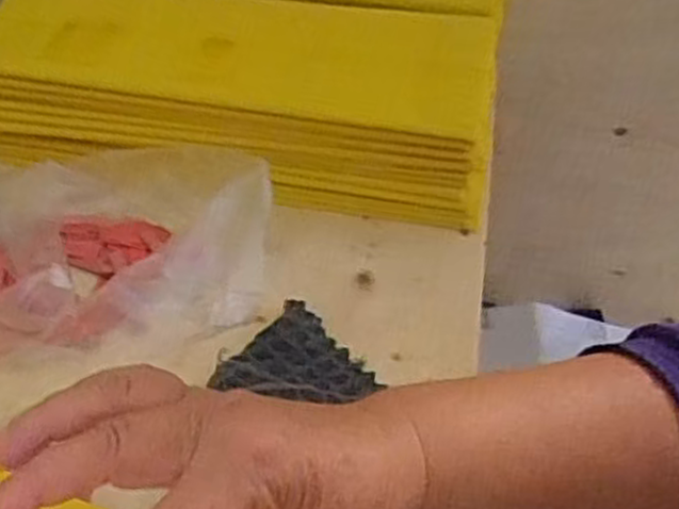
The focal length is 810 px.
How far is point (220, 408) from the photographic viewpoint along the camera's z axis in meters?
0.265

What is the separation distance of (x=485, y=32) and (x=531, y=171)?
0.304 metres

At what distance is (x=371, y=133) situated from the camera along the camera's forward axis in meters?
0.544

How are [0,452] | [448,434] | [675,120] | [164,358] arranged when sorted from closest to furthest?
[0,452] < [448,434] < [164,358] < [675,120]

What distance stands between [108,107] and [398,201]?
212mm

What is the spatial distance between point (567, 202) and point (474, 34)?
34.2 cm

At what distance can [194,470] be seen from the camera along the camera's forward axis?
0.247m

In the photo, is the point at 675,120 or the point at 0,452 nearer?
the point at 0,452

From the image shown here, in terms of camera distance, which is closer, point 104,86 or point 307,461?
point 307,461

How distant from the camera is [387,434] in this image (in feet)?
0.963

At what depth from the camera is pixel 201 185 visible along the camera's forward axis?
52.5cm

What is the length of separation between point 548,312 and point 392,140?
42.7 centimetres

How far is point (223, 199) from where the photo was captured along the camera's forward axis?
0.476 meters

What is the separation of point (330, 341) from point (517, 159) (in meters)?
0.467

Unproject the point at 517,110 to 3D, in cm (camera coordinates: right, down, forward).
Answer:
(16.8, -14.2, 85.5)

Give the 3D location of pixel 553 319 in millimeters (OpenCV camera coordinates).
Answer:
(216, 70, 901)

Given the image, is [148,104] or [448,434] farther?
[148,104]

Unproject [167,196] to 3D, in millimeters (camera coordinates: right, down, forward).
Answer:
(-116, -39, 535)

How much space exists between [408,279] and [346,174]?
86mm

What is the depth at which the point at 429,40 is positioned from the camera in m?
0.603

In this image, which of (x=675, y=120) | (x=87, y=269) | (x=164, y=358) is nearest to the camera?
(x=164, y=358)

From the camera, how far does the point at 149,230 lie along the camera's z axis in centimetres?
53.8

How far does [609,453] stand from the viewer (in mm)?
315
